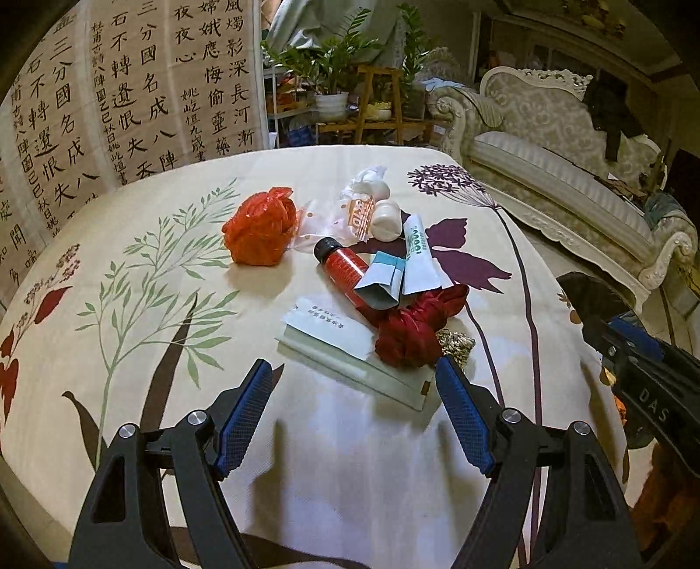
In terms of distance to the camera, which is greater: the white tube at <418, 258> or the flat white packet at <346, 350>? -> The white tube.
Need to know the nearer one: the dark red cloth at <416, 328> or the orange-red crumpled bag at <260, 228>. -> The dark red cloth.
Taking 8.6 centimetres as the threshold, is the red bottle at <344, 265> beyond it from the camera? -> Yes.
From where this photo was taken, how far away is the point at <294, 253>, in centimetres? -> ~20.5 centimetres.
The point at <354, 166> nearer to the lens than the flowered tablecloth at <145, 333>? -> No.
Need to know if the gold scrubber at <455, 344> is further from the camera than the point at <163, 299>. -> No.
